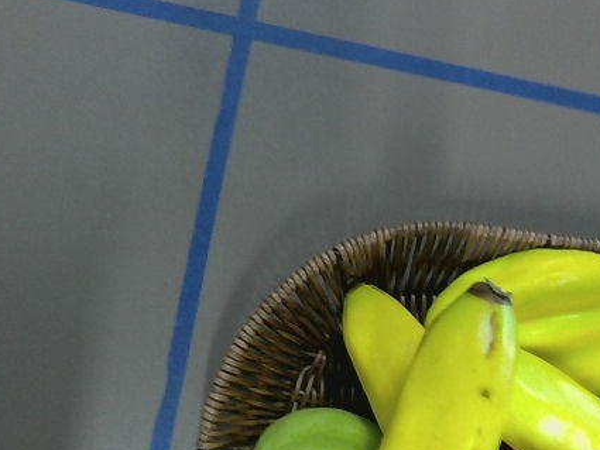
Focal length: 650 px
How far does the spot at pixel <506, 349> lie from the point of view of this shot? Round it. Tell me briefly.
Estimated at 8 inches.
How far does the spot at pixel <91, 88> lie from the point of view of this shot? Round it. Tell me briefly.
Estimated at 12 inches.
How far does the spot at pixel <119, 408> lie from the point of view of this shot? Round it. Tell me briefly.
Estimated at 12 inches.
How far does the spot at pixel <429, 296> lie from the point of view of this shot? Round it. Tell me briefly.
Estimated at 12 inches.
